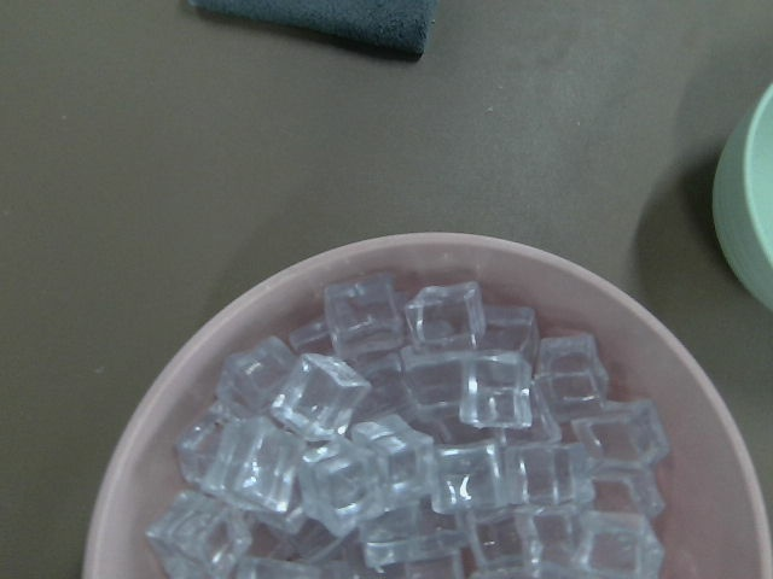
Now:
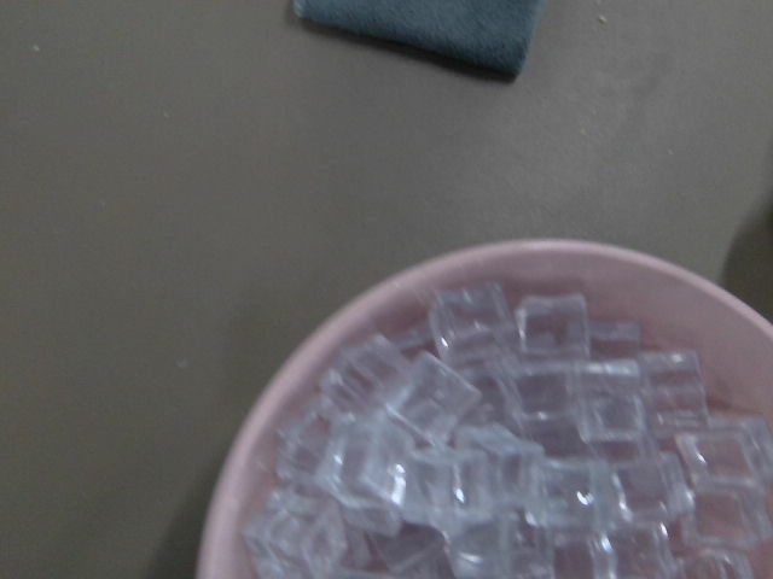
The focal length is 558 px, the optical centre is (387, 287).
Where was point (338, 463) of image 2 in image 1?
[225, 472]
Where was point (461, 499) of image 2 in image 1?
[357, 495]
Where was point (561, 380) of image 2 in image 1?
[456, 370]
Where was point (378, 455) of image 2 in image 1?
[268, 459]
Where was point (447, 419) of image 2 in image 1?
[342, 415]
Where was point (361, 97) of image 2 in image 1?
[262, 85]
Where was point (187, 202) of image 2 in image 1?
[88, 206]
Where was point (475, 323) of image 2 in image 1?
[368, 317]
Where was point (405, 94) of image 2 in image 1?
[307, 80]
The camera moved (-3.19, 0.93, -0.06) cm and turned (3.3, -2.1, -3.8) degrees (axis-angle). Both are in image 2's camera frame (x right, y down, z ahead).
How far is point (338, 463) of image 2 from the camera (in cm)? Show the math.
In image 1: (225, 472)
Lens distortion: small
Corrected for the turn = (225, 472) rotated by (-3.3, 2.1, 3.8) degrees = (231, 496)
Disparity in x = 231 - 338 = -107 px
Pixels from centre = 231 - 387 = -156 px
Depth = (focal length × move right - pixels from centre × move ahead) / disparity = (558 × (-3.19) - (-156) × (-0.06)) / (-107) = (-1780.02 - 9.36) / (-107) = -1789.38 / (-107) = 16.7 cm
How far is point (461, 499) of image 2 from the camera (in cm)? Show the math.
In image 1: (357, 495)
Lens distortion: small
Corrected for the turn = (357, 495) rotated by (-3.3, 2.1, 3.8) degrees = (362, 530)
Disparity in x = 362 - 461 = -99 px
Pixels from centre = 362 - 387 = -25 px
Depth = (focal length × move right - pixels from centre × move ahead) / disparity = (558 × (-3.19) - (-25) × (-0.06)) / (-99) = (-1780.02 - 1.5) / (-99) = -1781.52 / (-99) = 18.0 cm
